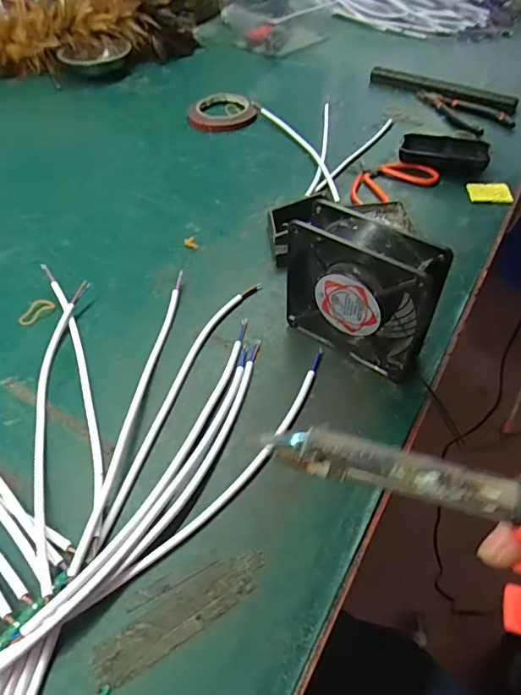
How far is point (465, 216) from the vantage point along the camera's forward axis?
564 millimetres

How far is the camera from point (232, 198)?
1.991 ft

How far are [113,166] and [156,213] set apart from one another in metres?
0.14

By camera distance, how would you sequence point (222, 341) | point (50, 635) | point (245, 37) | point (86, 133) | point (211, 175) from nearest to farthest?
point (50, 635) → point (222, 341) → point (211, 175) → point (86, 133) → point (245, 37)

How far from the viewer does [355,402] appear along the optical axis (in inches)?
15.95

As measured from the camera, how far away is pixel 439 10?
1.02 m

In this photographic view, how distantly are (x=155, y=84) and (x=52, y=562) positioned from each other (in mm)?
829

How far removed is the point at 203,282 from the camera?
506 mm

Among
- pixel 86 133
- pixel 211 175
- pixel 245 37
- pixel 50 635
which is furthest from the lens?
pixel 245 37

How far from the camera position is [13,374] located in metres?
0.43

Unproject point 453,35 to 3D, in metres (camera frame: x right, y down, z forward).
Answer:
(0.393, -0.635, 0.969)

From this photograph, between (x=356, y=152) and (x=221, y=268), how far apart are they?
0.28 meters

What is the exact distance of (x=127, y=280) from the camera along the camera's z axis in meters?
0.51

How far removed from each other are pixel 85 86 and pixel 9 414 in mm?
709

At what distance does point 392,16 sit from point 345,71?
28.8 cm

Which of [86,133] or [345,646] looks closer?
[345,646]

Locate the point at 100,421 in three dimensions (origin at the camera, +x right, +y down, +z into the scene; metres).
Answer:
(-0.132, 0.061, 0.394)

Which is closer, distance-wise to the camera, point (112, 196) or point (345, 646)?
point (345, 646)

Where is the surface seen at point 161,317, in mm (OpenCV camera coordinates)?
(-97, -29, 468)

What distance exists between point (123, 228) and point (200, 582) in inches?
16.12

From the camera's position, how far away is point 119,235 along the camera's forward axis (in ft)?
1.83

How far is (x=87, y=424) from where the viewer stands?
39.1cm
